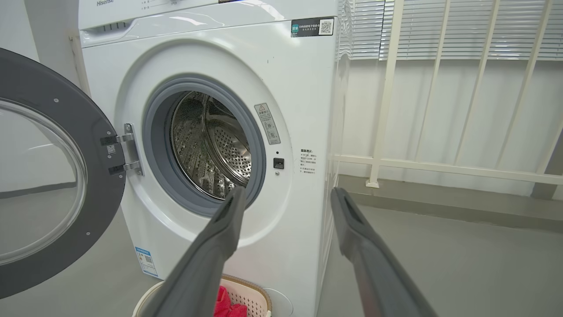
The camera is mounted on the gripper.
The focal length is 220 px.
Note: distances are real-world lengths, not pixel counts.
**Question:** I'm wondering how far point (112,75) is from point (340,31).
**Answer:** 0.512 m

**Question:** I'm wondering how far point (173,98) is from point (399,36).
**Answer:** 1.174 m

**Question:** I'm wondering how far point (500,49) is from point (442,214).
**Answer:** 0.865 m

**Question:** quick q: point (500,49) farther from cam than point (281,116)? (yes/no)
**Answer:** Yes

**Question:** Is point (340,31) at a shallower depth than point (112,75)? (yes/no)
**Answer:** Yes

